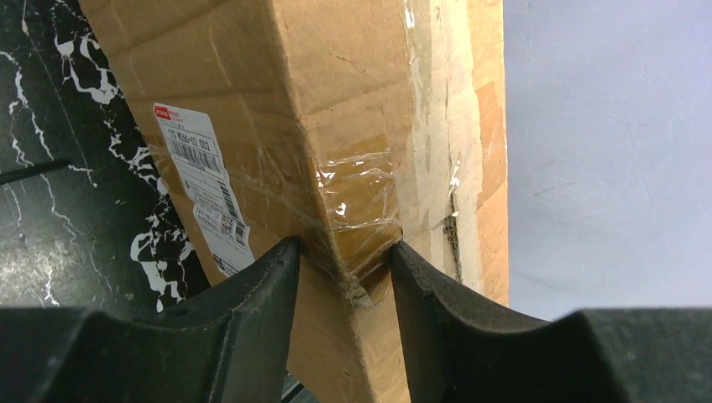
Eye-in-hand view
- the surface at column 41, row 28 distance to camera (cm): 20.7
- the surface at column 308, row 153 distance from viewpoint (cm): 10.0
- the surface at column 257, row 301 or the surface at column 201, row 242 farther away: surface at column 201, row 242
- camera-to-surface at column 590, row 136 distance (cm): 54.9
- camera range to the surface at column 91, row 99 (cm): 23.0
